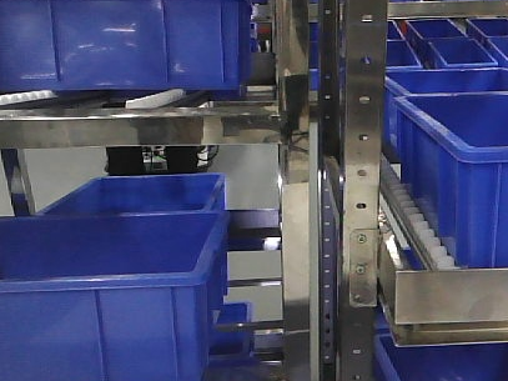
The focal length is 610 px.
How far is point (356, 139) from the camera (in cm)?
78.6
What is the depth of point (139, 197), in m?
1.56
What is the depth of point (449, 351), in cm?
138.0
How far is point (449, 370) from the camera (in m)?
1.38
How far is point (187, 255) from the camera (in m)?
1.16
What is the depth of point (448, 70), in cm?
161.5
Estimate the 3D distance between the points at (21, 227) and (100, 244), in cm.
14.9
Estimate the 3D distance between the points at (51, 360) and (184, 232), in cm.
35.6
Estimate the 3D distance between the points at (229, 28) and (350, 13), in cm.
44.8
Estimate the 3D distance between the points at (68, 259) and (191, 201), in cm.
44.8
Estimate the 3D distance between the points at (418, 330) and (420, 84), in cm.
95.7
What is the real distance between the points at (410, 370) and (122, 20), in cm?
92.9
